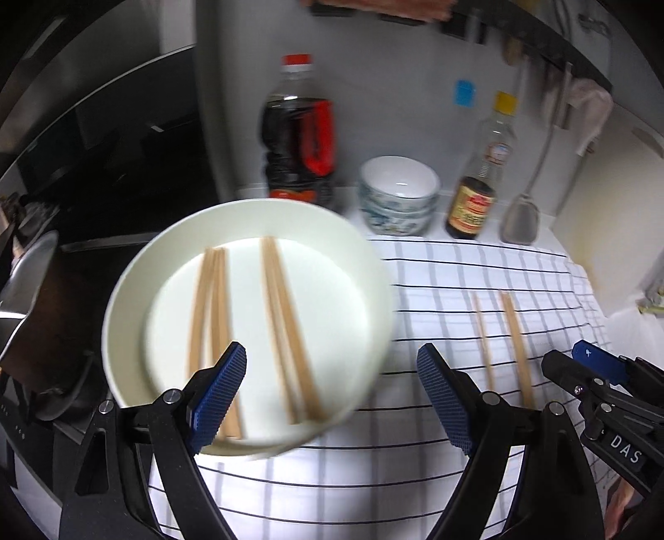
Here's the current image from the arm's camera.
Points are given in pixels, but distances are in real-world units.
Judging from the image, how far is point [317, 445] from point [521, 290]? Straight line: 36.6 cm.
Estimate the distance from the camera to point [119, 327]. Depth: 19.3 cm.
Tell me which of point [154, 301] and point [424, 452] sits nearer to the lens. Point [424, 452], by the look of it.
